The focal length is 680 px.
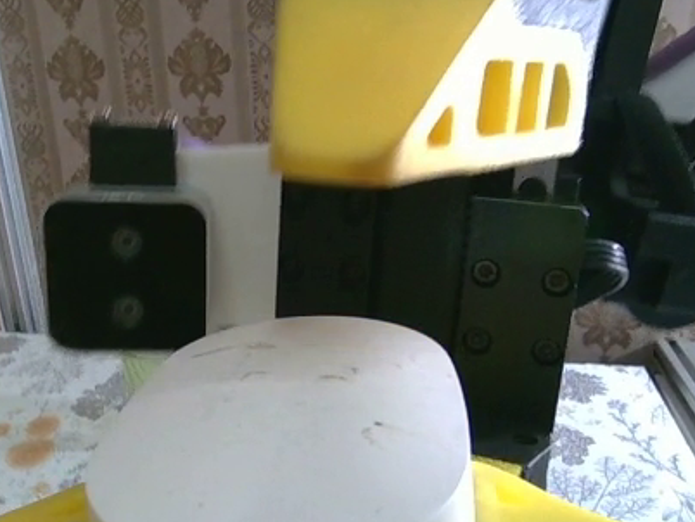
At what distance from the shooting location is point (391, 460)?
6.4 cm

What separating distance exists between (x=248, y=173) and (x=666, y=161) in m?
0.146

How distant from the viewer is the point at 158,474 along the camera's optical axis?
0.062m

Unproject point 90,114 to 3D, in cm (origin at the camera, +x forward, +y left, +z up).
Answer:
(71.9, 28.3, 16.2)

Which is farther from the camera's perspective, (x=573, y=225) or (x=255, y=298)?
(x=255, y=298)

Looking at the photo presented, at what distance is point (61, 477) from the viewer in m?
0.513

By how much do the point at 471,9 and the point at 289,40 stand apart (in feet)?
0.075

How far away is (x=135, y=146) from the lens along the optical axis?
165 millimetres

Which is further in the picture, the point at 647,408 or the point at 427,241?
the point at 647,408

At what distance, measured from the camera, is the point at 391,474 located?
6.2 cm

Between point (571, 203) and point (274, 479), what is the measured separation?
0.357 ft

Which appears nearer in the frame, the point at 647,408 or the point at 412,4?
the point at 412,4

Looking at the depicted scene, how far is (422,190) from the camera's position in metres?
0.152

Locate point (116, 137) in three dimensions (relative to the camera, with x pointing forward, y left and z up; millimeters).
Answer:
(165, 58, 31)

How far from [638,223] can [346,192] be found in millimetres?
120

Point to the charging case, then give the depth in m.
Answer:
[284,451], 0.065 m

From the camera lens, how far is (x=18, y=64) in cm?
70.9

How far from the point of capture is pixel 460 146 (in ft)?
0.284
